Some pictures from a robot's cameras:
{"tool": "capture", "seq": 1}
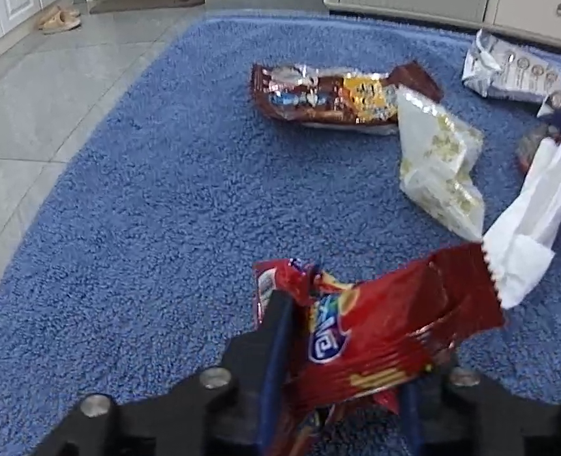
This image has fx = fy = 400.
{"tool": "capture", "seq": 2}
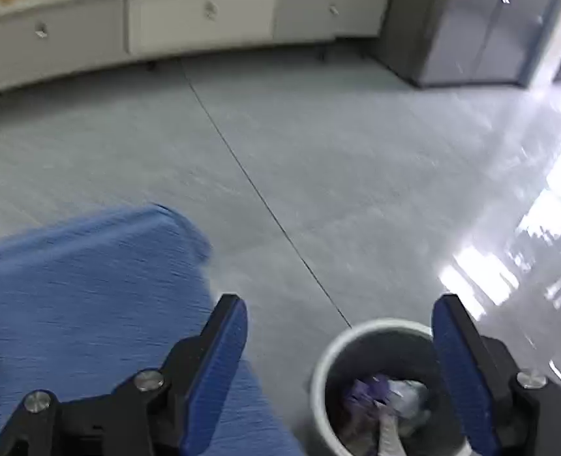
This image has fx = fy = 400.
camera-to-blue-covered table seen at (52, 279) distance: 31.3 cm
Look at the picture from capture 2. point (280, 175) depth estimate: 117.8 cm
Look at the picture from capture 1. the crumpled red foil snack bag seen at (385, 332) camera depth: 8.6 cm
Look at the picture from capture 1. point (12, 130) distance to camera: 113.6 cm
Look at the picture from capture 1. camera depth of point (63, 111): 117.9 cm
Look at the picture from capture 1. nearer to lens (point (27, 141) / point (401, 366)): Point (401, 366)
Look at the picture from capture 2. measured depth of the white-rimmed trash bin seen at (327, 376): 53.6 cm
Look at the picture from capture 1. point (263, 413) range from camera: 7.5 cm
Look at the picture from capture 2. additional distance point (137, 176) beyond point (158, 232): 72.8 cm
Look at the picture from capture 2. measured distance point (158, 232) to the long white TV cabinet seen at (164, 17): 122.9 cm
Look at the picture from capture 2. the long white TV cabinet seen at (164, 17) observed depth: 127.8 cm
